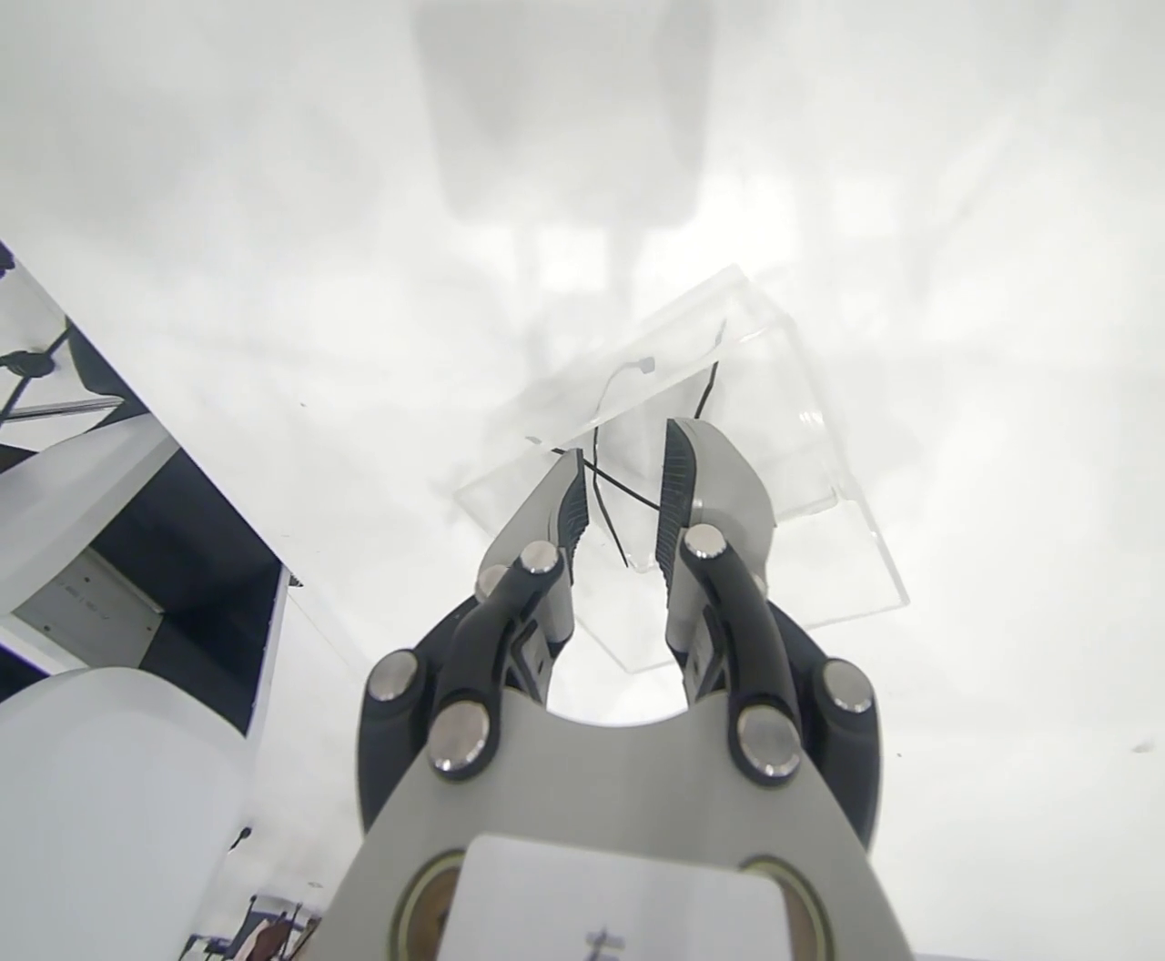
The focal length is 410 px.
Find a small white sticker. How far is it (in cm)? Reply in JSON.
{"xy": [528, 899], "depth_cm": 4.4}
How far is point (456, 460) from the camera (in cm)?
15.7
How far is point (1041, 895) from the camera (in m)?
0.317
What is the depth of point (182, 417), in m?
0.157
